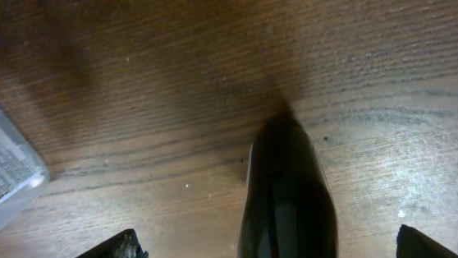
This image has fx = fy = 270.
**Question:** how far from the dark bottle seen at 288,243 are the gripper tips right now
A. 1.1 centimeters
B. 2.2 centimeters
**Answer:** B

